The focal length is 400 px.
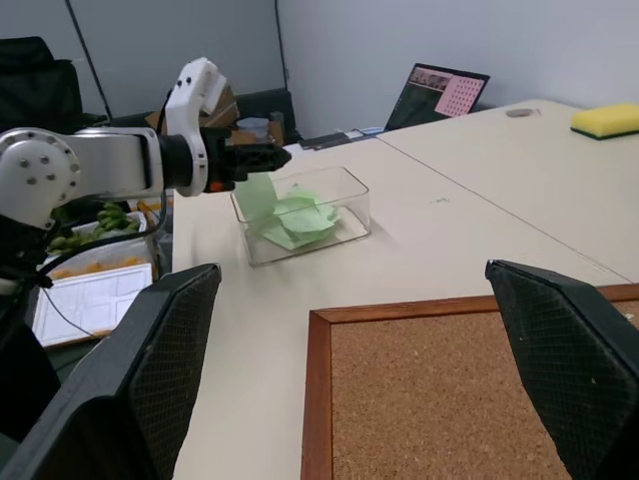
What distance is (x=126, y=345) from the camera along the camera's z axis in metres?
0.06

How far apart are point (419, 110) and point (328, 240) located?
0.72 m

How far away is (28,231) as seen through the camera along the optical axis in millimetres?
281

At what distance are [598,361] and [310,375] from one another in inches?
9.02

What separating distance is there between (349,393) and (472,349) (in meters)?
0.09

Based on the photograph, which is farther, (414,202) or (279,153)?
(414,202)

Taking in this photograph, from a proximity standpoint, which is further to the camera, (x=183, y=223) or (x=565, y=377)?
(x=183, y=223)

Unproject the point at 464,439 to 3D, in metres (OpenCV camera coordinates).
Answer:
(0.082, 0.113, 0.222)

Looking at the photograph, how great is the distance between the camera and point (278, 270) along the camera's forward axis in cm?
40.5

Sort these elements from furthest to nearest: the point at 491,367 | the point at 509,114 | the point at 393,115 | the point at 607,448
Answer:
the point at 393,115
the point at 509,114
the point at 491,367
the point at 607,448

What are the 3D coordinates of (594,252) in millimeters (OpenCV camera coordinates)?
(257, 11, 368)

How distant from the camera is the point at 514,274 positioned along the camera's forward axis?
9.0 cm

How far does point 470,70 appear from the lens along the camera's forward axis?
0.94 metres

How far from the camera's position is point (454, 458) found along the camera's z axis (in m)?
0.21

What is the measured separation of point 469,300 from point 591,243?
0.535 ft

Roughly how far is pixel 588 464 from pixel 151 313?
3.08 inches

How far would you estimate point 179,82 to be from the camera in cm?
38.3

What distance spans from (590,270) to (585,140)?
36.4 cm

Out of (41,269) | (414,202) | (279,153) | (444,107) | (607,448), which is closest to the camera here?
(607,448)

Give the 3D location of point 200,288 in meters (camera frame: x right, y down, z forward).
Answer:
(-0.026, 0.011, 0.087)

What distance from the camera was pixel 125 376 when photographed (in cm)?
5.7

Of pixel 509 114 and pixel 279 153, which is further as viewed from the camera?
pixel 509 114

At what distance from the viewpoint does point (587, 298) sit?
72 mm
